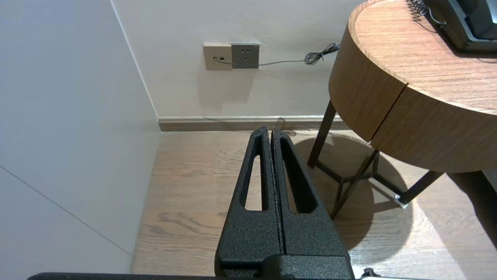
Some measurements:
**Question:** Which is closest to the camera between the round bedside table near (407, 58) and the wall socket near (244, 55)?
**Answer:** round bedside table

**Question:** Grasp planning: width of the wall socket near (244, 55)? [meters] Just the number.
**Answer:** 0.087

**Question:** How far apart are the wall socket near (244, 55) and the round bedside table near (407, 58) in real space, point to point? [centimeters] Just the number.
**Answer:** 48.7

